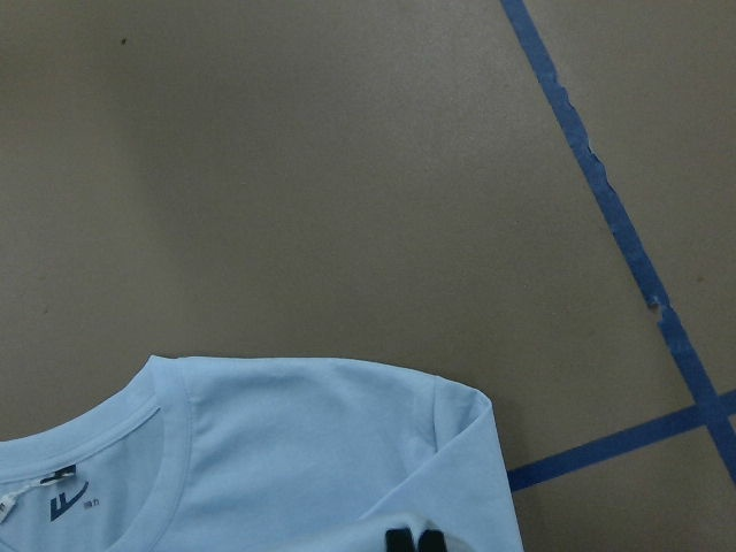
> Camera-to-point at <343, 81> range, in cm? Round it. Spell it out.
Thirty centimetres.
> Where along the depth axis is the point at <207, 69>, counting from the camera, in cm? Round it. Spell it out.
Thirty-two centimetres.
> depth of the point at <574, 182>
Measure in cm. Round it. Spell it out.
Twenty-six centimetres.
> Check which of the point at <623, 386> and the point at <319, 120> is farther from the camera.
The point at <319, 120>.
